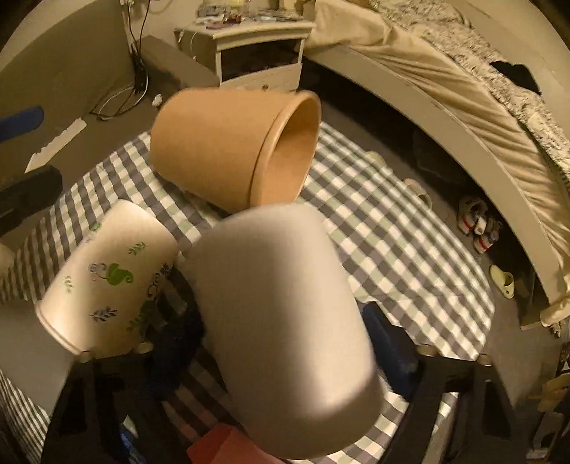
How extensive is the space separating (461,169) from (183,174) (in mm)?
1249

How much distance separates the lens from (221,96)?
0.109 m

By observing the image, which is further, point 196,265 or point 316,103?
point 316,103

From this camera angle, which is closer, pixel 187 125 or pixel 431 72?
pixel 187 125

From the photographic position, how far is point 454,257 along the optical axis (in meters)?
0.167

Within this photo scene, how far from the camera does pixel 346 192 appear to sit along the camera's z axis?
18.0 cm

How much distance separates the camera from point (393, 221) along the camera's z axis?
0.571 feet

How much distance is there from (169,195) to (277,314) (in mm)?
138

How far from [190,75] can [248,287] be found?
529mm

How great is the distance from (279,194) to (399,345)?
0.406 feet

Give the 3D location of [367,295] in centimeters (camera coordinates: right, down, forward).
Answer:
(5.7, 4.3, 14.6)

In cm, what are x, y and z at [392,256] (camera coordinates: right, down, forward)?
(8.1, 1.8, 16.0)

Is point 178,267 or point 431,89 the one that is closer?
point 178,267

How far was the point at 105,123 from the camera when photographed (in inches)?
19.05

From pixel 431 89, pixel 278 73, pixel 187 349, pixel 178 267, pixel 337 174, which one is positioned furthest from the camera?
pixel 278 73

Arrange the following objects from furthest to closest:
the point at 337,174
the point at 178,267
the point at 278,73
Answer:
1. the point at 278,73
2. the point at 337,174
3. the point at 178,267

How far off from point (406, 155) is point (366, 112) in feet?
1.098

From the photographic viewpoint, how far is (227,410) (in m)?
0.104

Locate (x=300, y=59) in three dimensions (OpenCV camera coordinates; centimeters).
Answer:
(7.2, -81.0, 85.0)

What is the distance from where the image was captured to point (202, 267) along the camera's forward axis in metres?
0.088

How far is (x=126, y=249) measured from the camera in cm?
9.3

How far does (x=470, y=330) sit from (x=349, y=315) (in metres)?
0.159

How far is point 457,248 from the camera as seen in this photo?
17.2 cm
